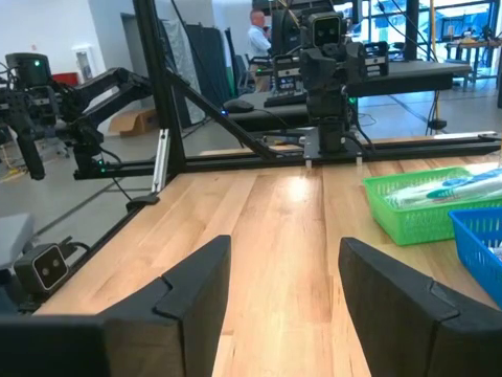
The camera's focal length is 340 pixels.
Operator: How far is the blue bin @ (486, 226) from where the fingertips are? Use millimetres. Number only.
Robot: 357
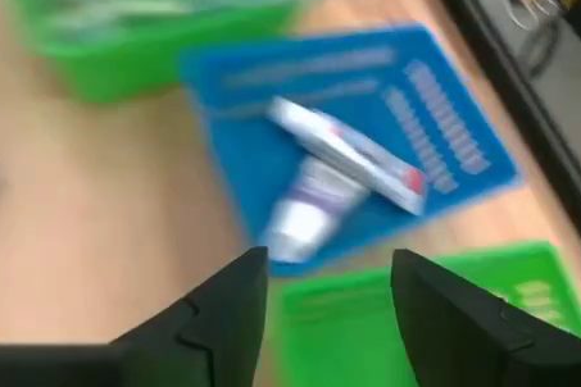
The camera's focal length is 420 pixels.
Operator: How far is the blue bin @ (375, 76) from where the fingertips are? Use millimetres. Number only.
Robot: 187
